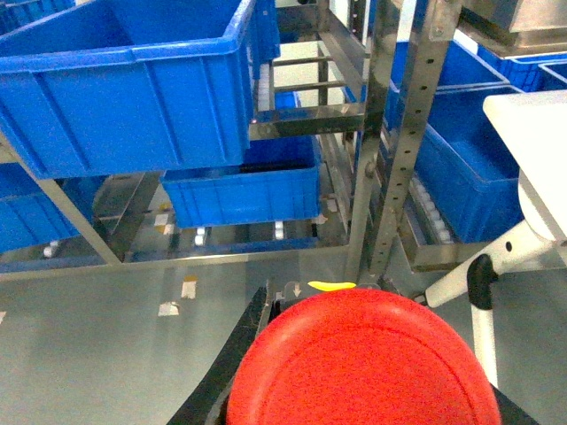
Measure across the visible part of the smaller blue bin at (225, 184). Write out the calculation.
Physical size ~ 40.2 cm
Endpoints: (166, 190), (318, 176)
Size in the image = sqrt((318 - 166)**2 + (190 - 176)**2) = 153 px
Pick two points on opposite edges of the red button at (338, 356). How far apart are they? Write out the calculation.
Physical size ~ 4.0 cm
Endpoints: (244, 356), (474, 356)
Size in the image = 474 - 244 = 230 px
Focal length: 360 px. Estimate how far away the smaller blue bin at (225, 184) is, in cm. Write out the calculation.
Distance from the camera = focal length * physical size / size in the image = 360 * 40.2 / 153 = 94.6 cm
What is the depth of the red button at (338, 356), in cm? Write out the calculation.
Distance from the camera = focal length * physical size / size in the image = 360 * 4.0 / 230 = 6.3 cm
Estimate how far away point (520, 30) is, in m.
0.436
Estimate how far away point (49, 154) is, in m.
0.492
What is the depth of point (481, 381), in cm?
6.1
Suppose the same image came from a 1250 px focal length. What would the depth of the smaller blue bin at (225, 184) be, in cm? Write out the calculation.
Distance from the camera = focal length * physical size / size in the image = 1250 * 40.2 / 153 = 328.4 cm
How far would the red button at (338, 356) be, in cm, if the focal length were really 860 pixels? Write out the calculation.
Distance from the camera = focal length * physical size / size in the image = 860 * 4.0 / 230 = 15.0 cm
